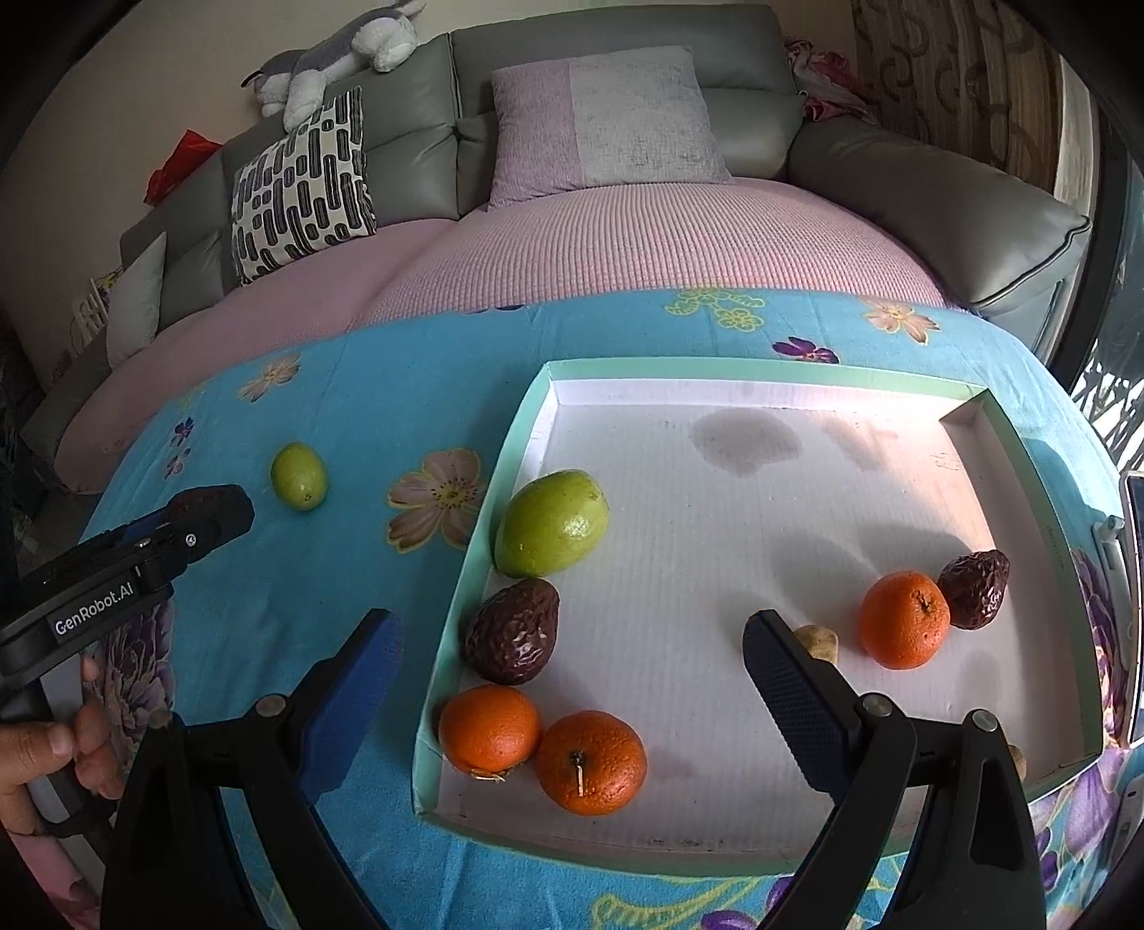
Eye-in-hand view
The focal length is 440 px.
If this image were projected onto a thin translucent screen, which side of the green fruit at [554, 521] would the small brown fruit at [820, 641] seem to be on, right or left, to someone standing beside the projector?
right

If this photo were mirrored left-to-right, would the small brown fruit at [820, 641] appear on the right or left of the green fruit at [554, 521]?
left

